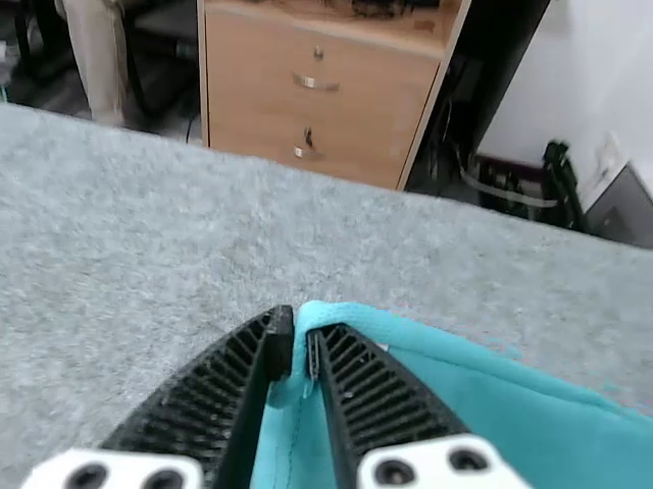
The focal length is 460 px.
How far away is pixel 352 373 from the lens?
10.3 centimetres

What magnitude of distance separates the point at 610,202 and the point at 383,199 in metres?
0.87

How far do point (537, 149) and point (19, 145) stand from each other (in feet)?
3.98

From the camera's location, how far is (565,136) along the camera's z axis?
120.5 centimetres

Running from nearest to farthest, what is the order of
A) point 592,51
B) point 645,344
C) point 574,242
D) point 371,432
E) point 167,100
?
1. point 371,432
2. point 645,344
3. point 574,242
4. point 592,51
5. point 167,100

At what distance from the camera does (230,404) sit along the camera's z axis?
9.2 cm

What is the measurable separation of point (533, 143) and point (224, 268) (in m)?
1.16

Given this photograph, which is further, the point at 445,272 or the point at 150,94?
the point at 150,94

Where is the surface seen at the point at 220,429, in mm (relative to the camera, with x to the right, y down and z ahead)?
(-17, 35, 85)

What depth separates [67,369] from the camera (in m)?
0.26

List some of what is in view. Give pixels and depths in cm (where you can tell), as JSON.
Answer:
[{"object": "teal fabric", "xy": [449, 367]}, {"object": "wooden cabinet", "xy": [316, 80], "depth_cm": 86.1}]

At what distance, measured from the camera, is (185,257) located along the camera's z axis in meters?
0.32

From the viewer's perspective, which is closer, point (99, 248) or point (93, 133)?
point (99, 248)

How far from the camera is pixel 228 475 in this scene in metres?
0.08

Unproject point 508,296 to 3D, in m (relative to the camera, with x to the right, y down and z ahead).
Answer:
(0.130, 0.038, 0.312)

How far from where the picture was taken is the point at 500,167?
4.258ft

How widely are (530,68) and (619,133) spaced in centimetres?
25.5

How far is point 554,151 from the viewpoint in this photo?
120.7 centimetres
